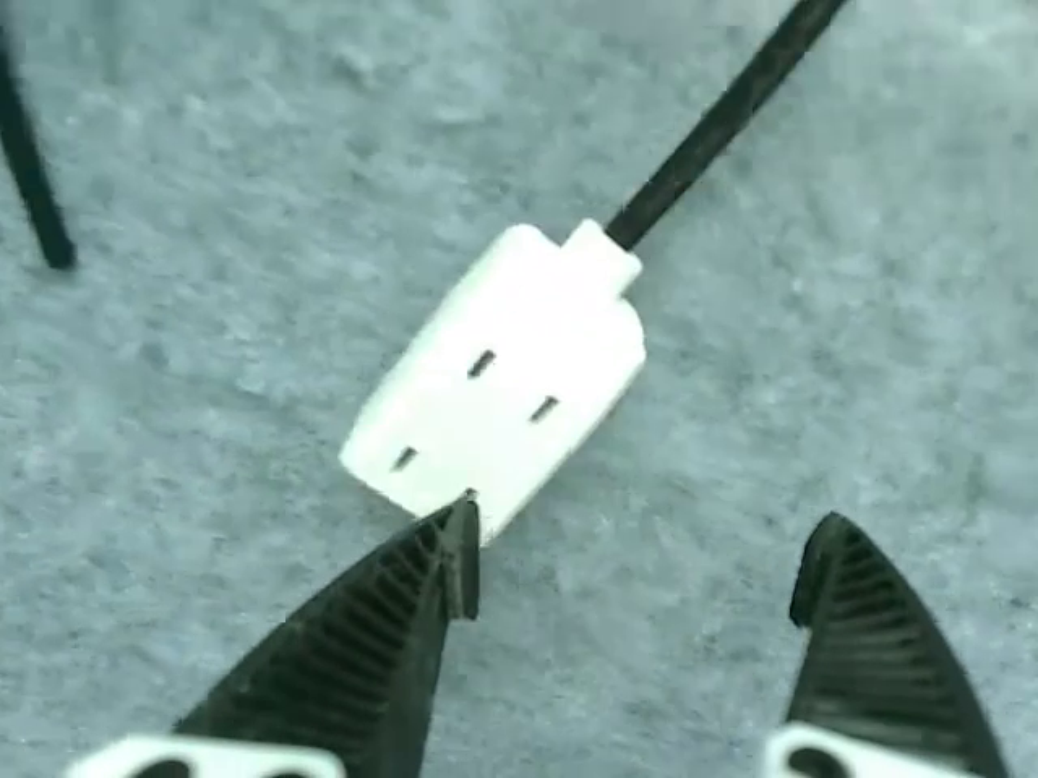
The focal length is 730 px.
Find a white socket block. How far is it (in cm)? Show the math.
Pixel: (505, 381)
Edge pixels: (403, 508), (615, 243)
Size in the image = √((615 − 403)² + (508 − 243)²) = 339 px
Actual size ≈ 5.6 cm
Distance = focal length × actual size / size in the image = 730 × 5.6 / 339 = 12.1 cm
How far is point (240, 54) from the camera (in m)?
0.116
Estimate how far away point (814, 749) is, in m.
0.074
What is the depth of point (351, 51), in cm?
11.5
